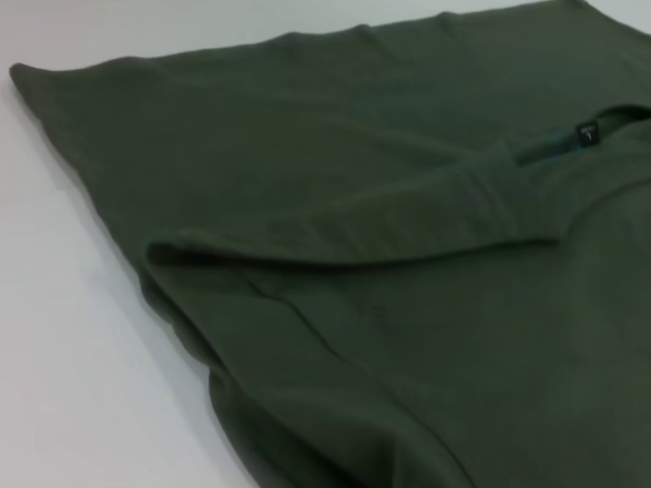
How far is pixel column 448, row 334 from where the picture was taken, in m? That's 0.295 m.
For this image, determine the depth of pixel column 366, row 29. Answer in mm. It's roughly 570 mm from the lens.
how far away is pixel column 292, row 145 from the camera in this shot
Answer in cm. The depth is 41.1 cm.
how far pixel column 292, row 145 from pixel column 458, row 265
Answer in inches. Approximately 5.3 in.
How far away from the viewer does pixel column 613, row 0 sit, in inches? 27.4 in from the camera.
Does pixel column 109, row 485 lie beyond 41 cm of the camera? No.
